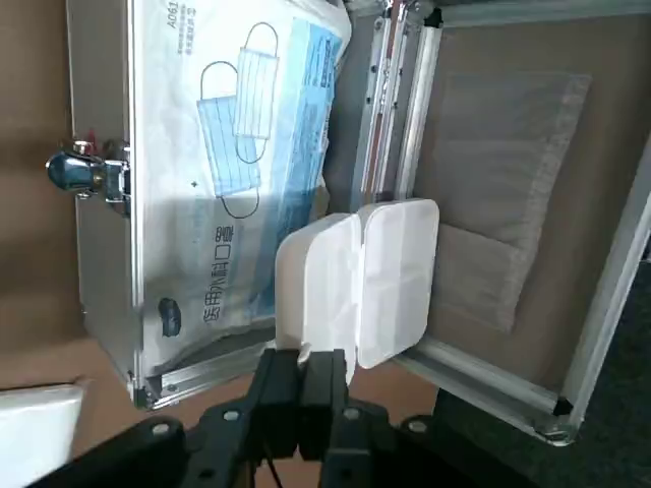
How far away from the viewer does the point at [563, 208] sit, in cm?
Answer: approximately 22.5 centimetres
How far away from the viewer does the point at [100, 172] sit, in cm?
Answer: approximately 17.2 centimetres
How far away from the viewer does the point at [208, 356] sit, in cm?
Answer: approximately 24.6 centimetres
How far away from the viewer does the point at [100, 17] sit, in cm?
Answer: approximately 18.2 centimetres
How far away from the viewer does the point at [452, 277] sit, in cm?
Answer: approximately 28.0 centimetres
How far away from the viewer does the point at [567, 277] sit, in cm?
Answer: approximately 22.9 centimetres
